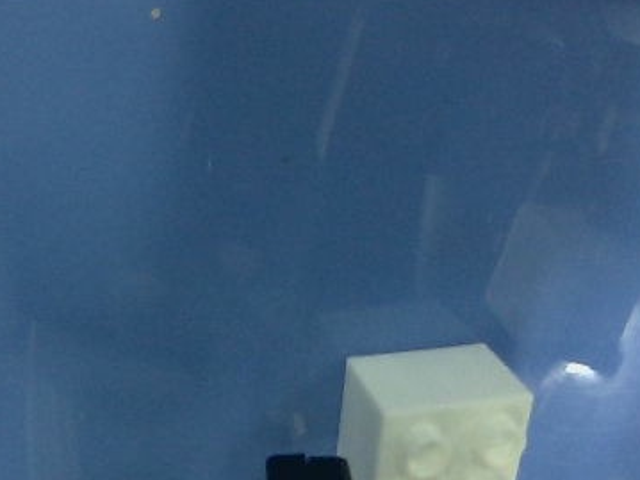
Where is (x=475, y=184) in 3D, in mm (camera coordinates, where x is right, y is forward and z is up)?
(31, 168, 11)

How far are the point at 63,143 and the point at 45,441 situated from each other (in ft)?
0.199

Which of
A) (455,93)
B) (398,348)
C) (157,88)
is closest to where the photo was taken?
(157,88)

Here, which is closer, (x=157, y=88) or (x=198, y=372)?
(x=157, y=88)

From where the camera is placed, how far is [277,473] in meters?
0.150

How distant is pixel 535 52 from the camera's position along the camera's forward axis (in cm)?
16.0

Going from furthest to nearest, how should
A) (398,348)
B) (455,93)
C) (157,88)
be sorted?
(398,348), (455,93), (157,88)

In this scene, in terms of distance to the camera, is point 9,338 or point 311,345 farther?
point 311,345

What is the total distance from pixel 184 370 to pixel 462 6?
8.6 centimetres

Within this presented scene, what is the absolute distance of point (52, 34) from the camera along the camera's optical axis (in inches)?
5.01

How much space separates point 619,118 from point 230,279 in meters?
0.085

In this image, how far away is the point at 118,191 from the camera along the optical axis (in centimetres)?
14.2

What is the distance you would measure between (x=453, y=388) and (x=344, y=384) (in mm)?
23

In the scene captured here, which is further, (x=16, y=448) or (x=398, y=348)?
(x=398, y=348)

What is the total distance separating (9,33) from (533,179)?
0.105m

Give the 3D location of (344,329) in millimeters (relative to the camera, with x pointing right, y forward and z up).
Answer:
(5, 172, -18)

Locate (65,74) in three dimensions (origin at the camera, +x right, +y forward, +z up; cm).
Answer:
(-4.1, 13.1, 2.7)

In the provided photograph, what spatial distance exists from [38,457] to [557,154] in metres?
0.120

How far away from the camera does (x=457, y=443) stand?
0.166 meters

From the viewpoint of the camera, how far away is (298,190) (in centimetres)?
15.5

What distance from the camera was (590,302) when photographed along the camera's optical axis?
192mm

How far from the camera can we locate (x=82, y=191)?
0.459ft

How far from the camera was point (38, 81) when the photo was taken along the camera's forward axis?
0.130m
